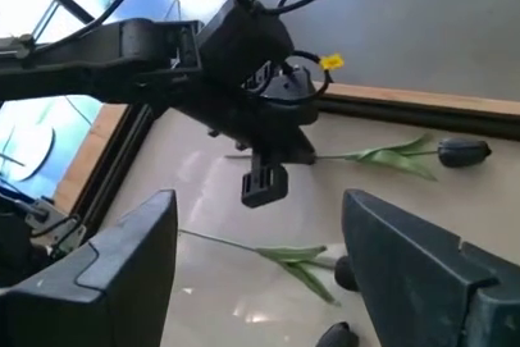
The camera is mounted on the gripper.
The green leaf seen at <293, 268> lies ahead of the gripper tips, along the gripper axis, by 300 millimeters.
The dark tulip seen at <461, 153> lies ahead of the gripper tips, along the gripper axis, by 278 millimeters.
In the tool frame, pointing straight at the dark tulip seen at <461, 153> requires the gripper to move down.
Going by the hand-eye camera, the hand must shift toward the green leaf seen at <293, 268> down.
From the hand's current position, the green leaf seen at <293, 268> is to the right.
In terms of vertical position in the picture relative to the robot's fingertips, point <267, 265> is further down.
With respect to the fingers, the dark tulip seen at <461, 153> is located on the right.
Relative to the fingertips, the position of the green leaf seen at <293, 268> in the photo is lower.
